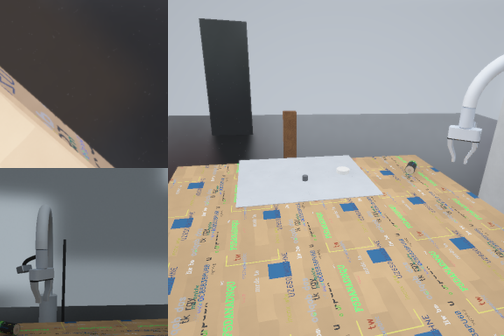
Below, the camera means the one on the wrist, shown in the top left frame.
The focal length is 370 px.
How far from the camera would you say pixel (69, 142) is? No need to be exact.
Roughly 200 mm.
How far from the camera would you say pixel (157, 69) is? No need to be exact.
Roughly 1063 mm.
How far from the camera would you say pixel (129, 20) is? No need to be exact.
Roughly 992 mm.
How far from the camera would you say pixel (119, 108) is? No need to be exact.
Roughly 1089 mm.
